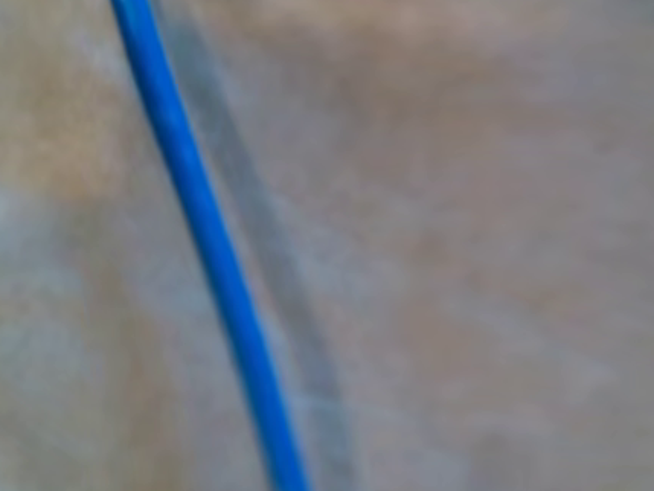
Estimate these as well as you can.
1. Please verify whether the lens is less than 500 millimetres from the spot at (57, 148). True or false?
True
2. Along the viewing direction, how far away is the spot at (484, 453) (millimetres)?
Approximately 247 millimetres.
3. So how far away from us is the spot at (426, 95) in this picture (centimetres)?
Around 22.5 centimetres.
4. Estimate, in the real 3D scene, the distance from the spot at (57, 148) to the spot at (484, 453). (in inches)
Around 5.4 inches.
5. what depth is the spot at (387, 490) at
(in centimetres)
Depth: 25.3 centimetres.
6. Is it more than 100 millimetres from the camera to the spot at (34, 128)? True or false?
True
